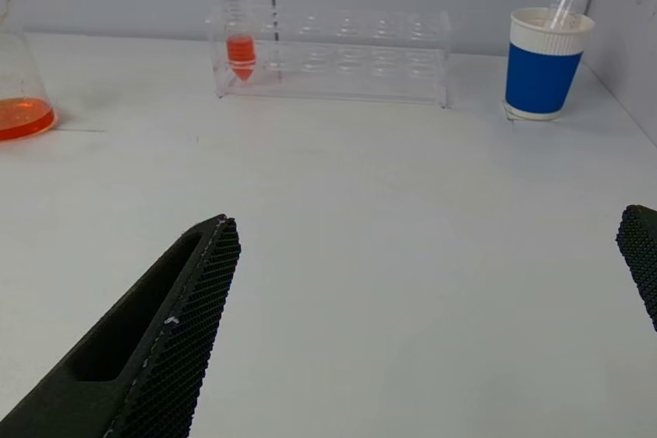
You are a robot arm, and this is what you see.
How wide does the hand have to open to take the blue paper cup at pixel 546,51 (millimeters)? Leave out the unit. 63
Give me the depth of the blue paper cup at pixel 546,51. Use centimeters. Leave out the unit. 45.6
